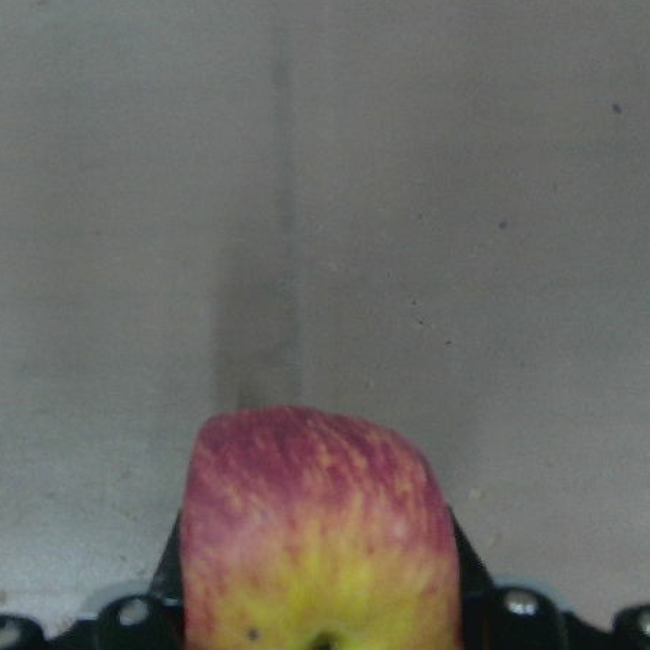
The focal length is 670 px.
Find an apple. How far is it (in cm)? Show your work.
Pixel: (318, 530)
Endpoints: (181, 528), (452, 528)
Span in the image = 452 - 181 = 271 px
Real span ≈ 4.9 cm
Distance from the camera = focal length · real span / span in the image = 670 · 4.9 / 271 = 12.1 cm
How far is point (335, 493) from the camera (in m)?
0.115
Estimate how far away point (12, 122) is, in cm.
19.2
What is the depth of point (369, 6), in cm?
19.3
